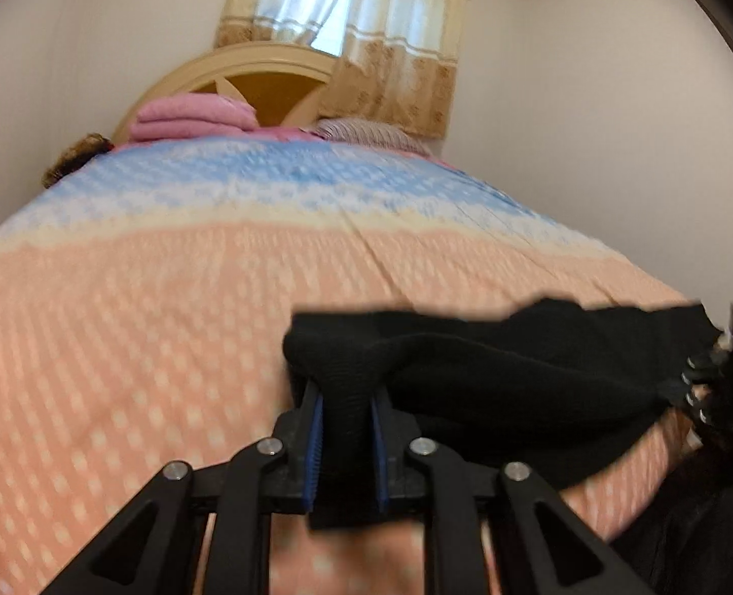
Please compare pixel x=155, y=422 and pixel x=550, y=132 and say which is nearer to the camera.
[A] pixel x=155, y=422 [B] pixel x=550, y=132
A
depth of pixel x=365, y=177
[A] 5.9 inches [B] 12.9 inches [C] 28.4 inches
C
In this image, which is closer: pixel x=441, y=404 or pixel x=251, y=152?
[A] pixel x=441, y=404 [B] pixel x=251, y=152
A
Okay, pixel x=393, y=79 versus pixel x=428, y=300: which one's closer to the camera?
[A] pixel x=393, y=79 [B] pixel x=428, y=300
B
